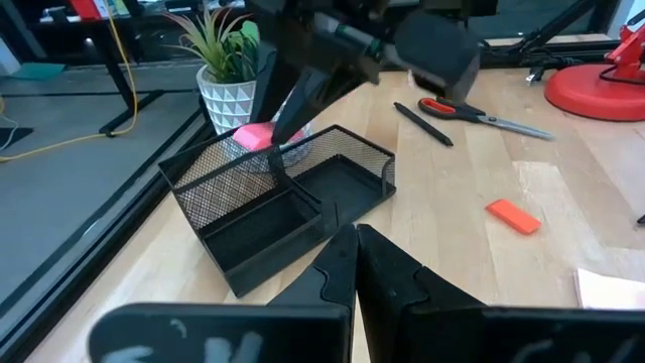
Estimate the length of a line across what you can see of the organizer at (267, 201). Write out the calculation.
Real size ≈ 21.0 cm
Opposite edges: (195, 233), (351, 132)
Size in pixels = sqrt((351 - 195)^2 + (233 - 132)^2) = 186 px
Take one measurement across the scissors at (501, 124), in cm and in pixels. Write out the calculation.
Real size ≈ 19.4 cm
Opposite edges: (418, 102), (553, 138)
Size in pixels = sqrt((553 - 418)^2 + (138 - 102)^2) = 140 px
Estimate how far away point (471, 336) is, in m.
0.04
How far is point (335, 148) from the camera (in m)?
0.43
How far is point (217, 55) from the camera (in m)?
0.37
